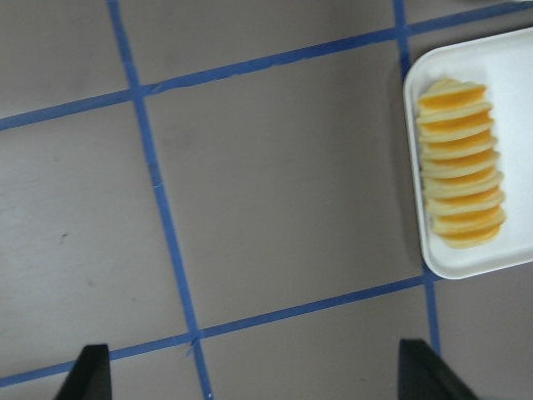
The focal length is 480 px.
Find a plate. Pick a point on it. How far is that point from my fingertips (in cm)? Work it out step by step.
Where the fingertips would meet: at (250, 352), depth ~ 16.0 cm
Plate: at (503, 62), depth ~ 43.2 cm
Ahead = object depth - fingertip depth = 43.2 - 16.0 = 27.2 cm
Right of the fingertips ~ 25.0 cm
Down from the fingertips ~ -16.5 cm
Straight-line distance = sqrt(ahead**2 + right**2 + down**2) = sqrt(27.2**2 + 25.0**2 + (-16.5)**2) = 40.5 cm
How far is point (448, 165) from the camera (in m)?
0.410
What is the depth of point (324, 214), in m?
0.452
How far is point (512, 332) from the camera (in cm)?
49.7
